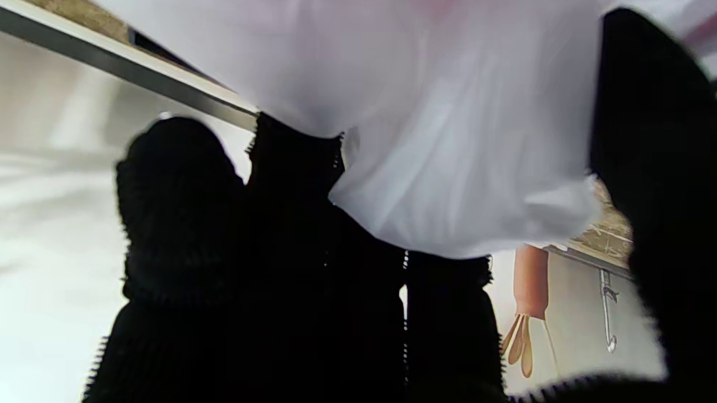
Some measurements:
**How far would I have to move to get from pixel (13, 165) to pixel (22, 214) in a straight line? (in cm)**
4 centimeters

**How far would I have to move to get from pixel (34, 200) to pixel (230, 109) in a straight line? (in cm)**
18 centimeters

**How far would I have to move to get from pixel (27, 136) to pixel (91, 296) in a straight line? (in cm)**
14 centimeters

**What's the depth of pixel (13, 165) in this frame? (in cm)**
31 centimeters

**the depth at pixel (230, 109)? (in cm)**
38 centimeters

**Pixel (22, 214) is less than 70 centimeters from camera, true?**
yep

